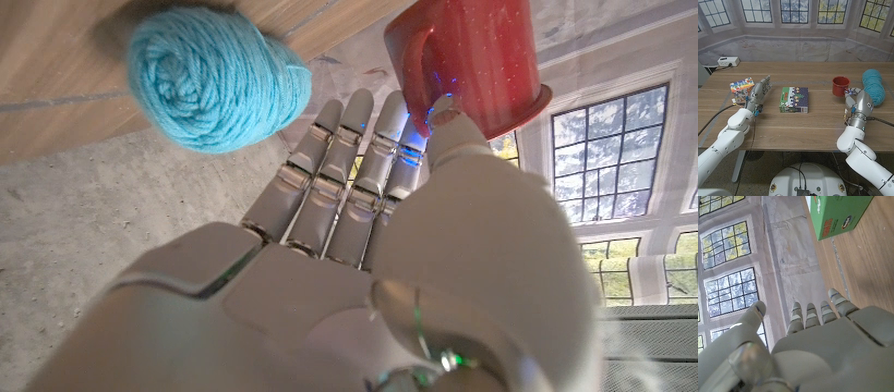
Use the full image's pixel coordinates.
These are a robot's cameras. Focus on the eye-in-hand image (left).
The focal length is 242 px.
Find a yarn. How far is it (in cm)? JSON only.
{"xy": [213, 81], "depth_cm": 17.1}
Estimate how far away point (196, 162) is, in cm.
56.4
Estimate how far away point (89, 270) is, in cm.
37.5
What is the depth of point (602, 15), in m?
0.421
